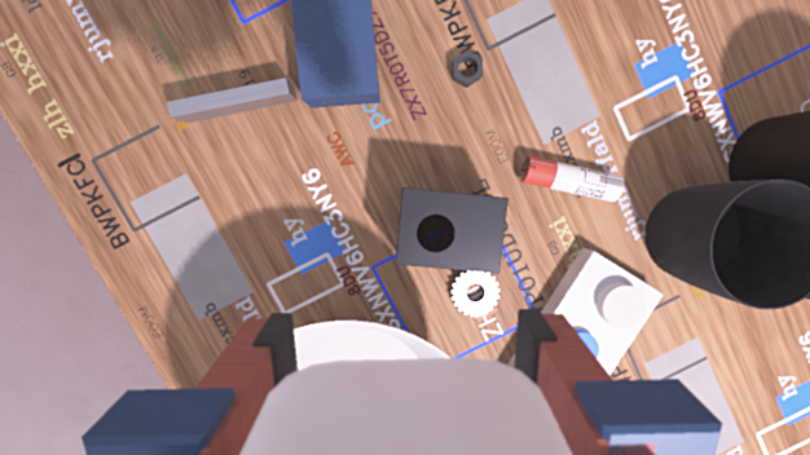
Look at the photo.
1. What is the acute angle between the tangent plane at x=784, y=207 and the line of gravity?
2 degrees.
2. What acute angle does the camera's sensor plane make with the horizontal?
5 degrees.
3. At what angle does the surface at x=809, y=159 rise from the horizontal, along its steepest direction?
90 degrees.
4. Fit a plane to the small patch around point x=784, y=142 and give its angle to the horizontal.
90 degrees.
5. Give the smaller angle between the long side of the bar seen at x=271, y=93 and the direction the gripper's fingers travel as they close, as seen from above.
11 degrees.
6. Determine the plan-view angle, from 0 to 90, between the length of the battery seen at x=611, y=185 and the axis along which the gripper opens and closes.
13 degrees.
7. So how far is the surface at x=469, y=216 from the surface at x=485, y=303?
3 inches.
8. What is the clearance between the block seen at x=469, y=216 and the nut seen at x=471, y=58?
3 inches.
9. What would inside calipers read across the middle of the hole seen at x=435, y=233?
1 inch.
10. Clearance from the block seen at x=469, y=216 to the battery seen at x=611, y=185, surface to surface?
1 inch.
